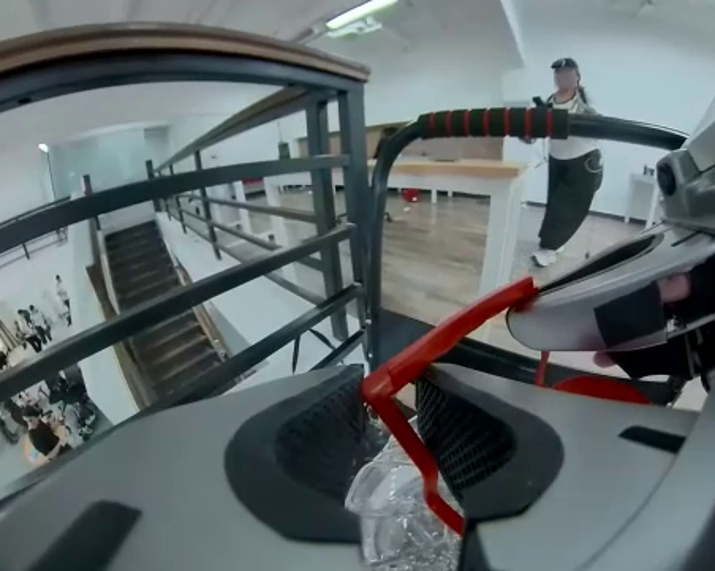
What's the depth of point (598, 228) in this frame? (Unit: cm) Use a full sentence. In camera coordinates, point (598, 228) has a depth of 213.7 cm.
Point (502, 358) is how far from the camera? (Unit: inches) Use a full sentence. In this image, the depth of point (502, 358) is roughly 11.8 in.
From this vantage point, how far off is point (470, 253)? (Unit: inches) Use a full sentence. Point (470, 253) sits 73.0 in from the camera.
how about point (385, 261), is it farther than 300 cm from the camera no
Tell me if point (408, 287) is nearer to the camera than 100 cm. no
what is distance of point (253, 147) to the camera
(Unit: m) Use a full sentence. Point (253, 147) lies at roughly 5.072 m from the camera.
